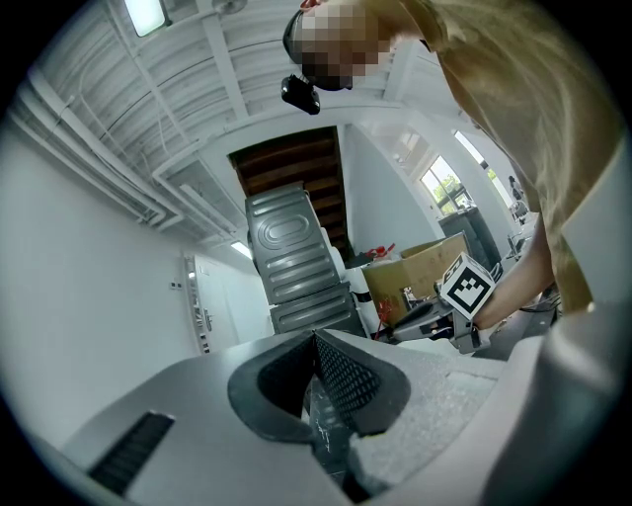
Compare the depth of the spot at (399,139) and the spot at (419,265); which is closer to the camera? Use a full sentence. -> Of the spot at (419,265) and the spot at (399,139), the one nearer the lens is the spot at (419,265).
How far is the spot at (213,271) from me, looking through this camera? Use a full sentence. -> The photo places the spot at (213,271) at a depth of 2.40 m.
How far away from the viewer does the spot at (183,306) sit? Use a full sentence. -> The camera is separated from the spot at (183,306) by 1.53 m.
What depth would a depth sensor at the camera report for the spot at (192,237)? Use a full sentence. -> The photo places the spot at (192,237) at a depth of 2.12 m.
